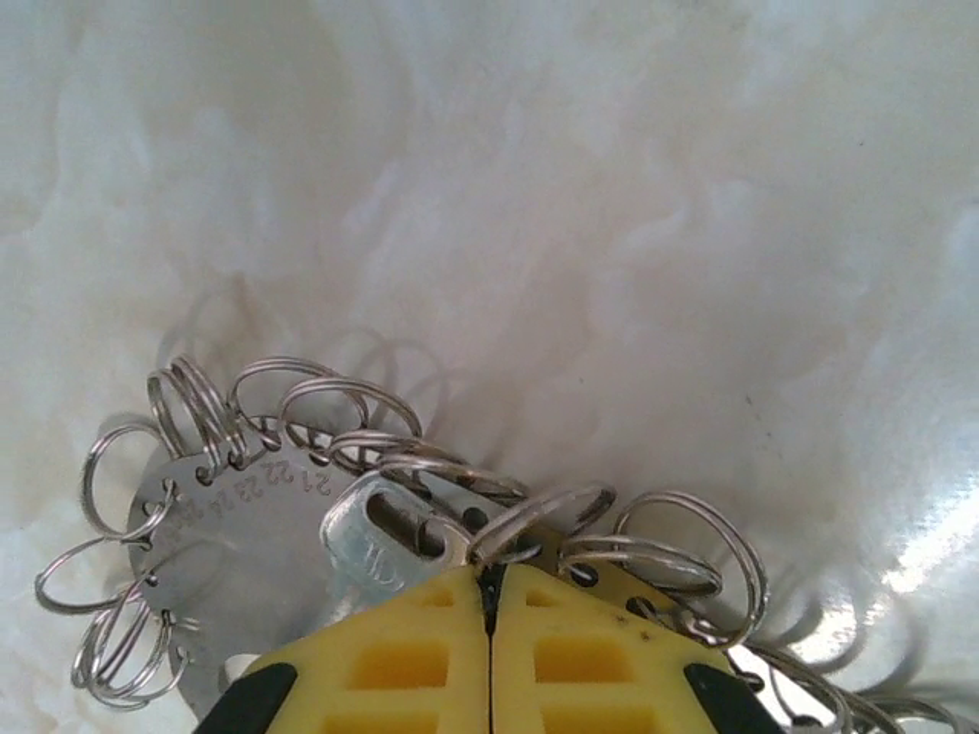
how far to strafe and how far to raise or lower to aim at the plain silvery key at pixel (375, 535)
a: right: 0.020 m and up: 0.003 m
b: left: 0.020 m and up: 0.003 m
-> b: left: 0.020 m and up: 0.003 m
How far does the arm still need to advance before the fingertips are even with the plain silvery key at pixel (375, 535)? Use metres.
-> 0.012 m
